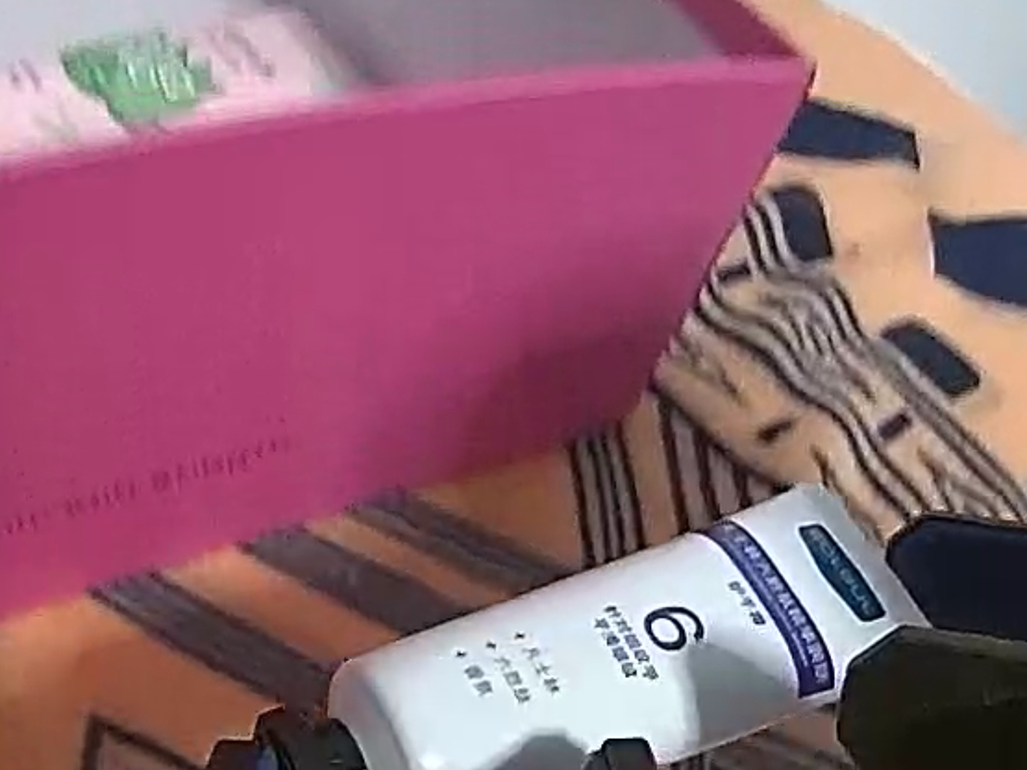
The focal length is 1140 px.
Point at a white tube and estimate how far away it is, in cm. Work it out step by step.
Location: (735, 628)
Opposite edges: (590, 571), (662, 761)
Span in the image = sqrt((662 - 590)^2 + (761 - 571)^2) = 203 px
Actual span: about 2.5 cm
Depth = focal length * actual span / span in the image = 1140 * 2.5 / 203 = 14.0 cm
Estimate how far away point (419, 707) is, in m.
0.122
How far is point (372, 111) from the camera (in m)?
0.150
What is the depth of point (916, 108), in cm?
42.6
